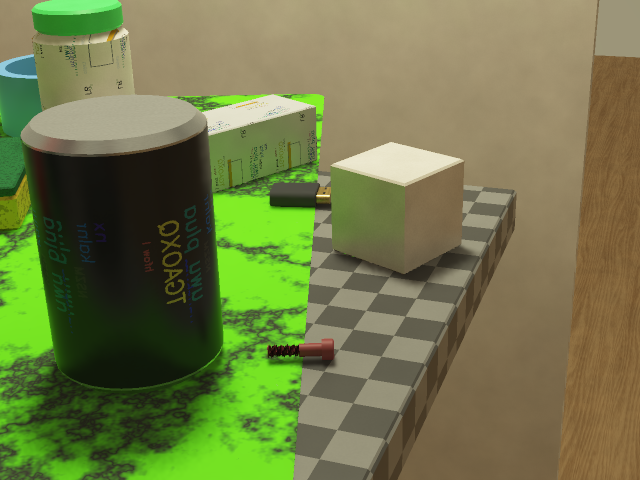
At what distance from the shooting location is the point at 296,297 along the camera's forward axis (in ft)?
1.574

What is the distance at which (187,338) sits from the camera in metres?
0.399

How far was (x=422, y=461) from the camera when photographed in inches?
45.80

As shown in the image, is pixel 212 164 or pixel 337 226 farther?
pixel 212 164

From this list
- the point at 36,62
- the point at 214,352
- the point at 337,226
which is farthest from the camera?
the point at 36,62

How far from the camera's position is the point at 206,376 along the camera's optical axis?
1.355 ft

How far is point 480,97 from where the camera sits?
0.967m

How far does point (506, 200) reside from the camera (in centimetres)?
59.5

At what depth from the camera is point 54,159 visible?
1.186 ft

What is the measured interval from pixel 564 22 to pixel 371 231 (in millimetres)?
495

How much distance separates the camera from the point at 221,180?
620 mm

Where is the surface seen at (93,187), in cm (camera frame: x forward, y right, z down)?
(36.2, -8.5, -2.0)

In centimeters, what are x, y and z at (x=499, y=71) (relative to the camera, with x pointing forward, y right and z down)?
(95.0, 17.7, -16.6)

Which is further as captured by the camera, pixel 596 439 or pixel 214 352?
pixel 596 439

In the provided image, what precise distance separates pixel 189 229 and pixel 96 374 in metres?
0.072

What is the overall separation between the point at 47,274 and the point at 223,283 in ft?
0.400

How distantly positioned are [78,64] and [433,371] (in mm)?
308

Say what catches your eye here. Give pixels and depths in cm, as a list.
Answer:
- can [126,239]: 37.1 cm
- plug [299,195]: 58.7 cm
